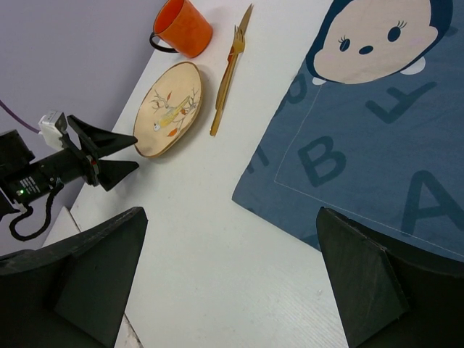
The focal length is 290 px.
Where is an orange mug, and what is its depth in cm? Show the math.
Position in the image: (179, 25)
Edges: (155, 19), (211, 37)
Apparent size = √((211 − 155)² + (37 − 19)²) = 59 px
Physical size ≈ 11.4 cm
Distance = focal length × physical size / apparent size = 290 × 11.4 / 59 = 56.0 cm
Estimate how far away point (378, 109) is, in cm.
30.1
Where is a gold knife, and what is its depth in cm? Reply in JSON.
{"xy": [233, 57], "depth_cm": 49.2}
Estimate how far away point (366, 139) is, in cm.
29.9
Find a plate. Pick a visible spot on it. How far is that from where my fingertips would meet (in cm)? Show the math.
Where the fingertips would meet: at (229, 212), depth ≈ 14.9 cm
Plate: at (170, 108), depth ≈ 57.1 cm
Ahead = object depth − fingertip depth = 57.1 − 14.9 = 42.2 cm
Right of the fingertips ≈ -11.9 cm
Down from the fingertips ≈ -14.9 cm
Straight-line distance = √(ahead² + right² + down²) = √(42.2² + (-11.9)² + (-14.9)²) = 46.3 cm
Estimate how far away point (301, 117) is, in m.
0.361
